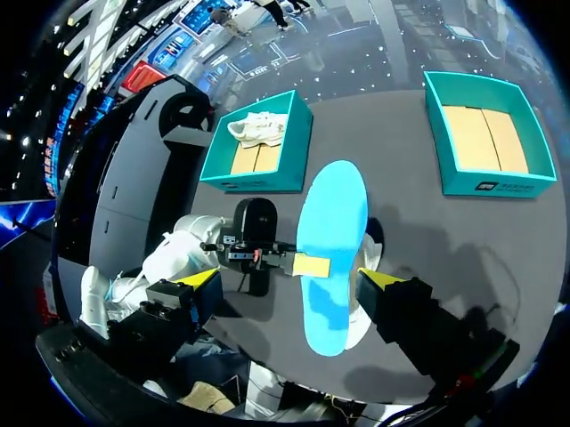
Check the photo: how much farther is the spot at pixel (314, 145) than the spot at pixel (409, 273) (m)?

~0.236 m.

Which is the more distant of the spot at pixel (165, 284) and the spot at pixel (215, 106)?

The spot at pixel (215, 106).

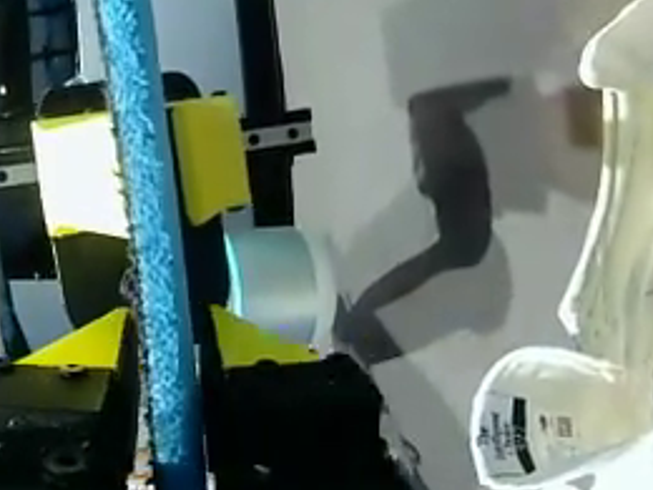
Check the photo: how much farther is the spot at pixel (214, 61) than the spot at pixel (377, 164) (m)?

~1.842 m.

Which is the more distant of the spot at pixel (390, 237) and the spot at pixel (513, 388)?

The spot at pixel (390, 237).

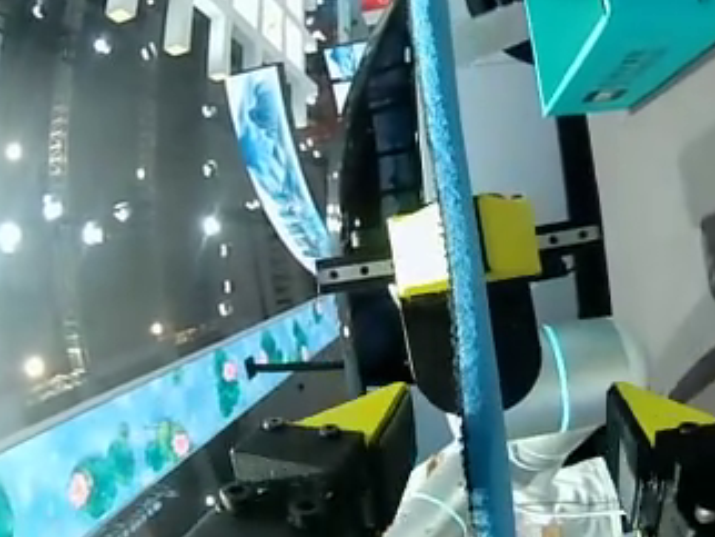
Which is the more distant of the spot at pixel (127, 16) and the spot at pixel (260, 171)?

The spot at pixel (260, 171).

